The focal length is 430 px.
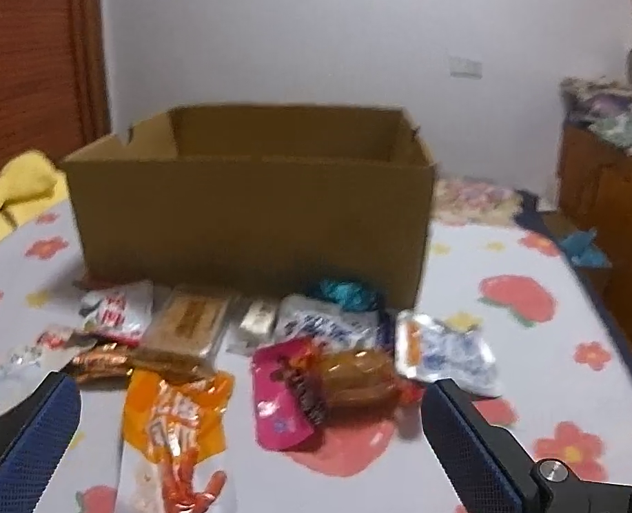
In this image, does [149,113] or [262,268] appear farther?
[149,113]

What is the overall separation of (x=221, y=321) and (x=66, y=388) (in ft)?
0.685

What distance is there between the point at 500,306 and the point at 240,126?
36.7 cm

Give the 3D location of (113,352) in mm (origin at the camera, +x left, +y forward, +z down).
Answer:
(138, 263, 67)

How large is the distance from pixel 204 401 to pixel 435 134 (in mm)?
2104

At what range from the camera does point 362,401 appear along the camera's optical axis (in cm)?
23.8

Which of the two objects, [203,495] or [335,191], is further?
[335,191]

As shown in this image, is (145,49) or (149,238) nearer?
(149,238)

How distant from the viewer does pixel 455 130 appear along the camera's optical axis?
81.32 inches

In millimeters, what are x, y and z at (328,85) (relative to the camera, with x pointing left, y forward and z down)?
(-82, 2031, -862)

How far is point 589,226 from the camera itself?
1.696 meters

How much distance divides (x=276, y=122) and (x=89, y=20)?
110.6cm

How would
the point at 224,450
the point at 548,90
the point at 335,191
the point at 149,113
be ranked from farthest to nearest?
the point at 149,113 > the point at 548,90 > the point at 335,191 > the point at 224,450

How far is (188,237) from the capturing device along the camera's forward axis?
13.07 inches

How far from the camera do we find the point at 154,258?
0.347 metres

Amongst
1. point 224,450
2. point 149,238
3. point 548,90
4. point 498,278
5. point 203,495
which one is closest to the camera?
point 203,495

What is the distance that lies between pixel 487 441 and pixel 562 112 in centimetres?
240.0

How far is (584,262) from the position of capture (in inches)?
60.22

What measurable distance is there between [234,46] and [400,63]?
0.850 metres

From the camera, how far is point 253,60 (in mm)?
2003

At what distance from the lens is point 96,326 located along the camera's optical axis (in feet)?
0.948

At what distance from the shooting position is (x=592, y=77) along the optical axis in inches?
70.44

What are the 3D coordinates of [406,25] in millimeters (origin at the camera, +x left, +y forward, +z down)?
(-485, 1839, -1126)
